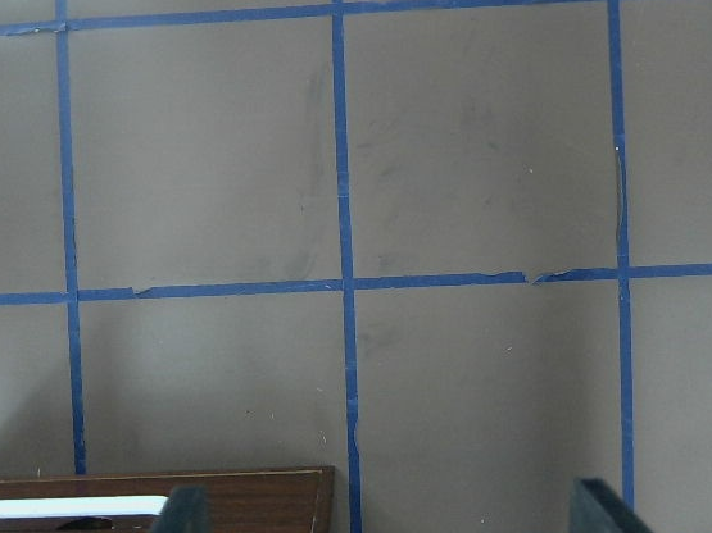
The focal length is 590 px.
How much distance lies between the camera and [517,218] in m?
0.516

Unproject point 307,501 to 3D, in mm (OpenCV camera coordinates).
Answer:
(-37, 178, 446)

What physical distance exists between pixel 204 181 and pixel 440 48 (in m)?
0.235

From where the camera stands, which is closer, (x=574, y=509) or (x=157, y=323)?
(x=574, y=509)

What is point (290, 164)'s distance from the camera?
20.38 inches

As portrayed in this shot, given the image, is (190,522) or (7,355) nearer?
(190,522)

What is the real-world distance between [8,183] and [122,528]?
0.316 metres

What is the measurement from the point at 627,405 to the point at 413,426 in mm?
186

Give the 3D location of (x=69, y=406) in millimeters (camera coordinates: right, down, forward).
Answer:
(-255, 125, 522)

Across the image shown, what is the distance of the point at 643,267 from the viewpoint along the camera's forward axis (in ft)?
1.691

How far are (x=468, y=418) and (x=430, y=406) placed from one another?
3.5 centimetres

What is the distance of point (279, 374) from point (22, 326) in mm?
233

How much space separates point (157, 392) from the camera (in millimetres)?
521

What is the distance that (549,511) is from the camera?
51.9 cm

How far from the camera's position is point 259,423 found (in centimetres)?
52.0

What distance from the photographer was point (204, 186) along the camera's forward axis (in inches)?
20.42

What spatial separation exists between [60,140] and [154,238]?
0.121 metres

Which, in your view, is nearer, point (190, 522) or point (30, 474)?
point (190, 522)

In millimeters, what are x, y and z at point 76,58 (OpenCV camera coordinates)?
(-246, -184, 518)

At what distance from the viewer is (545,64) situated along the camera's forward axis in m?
0.514

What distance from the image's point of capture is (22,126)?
0.520 meters
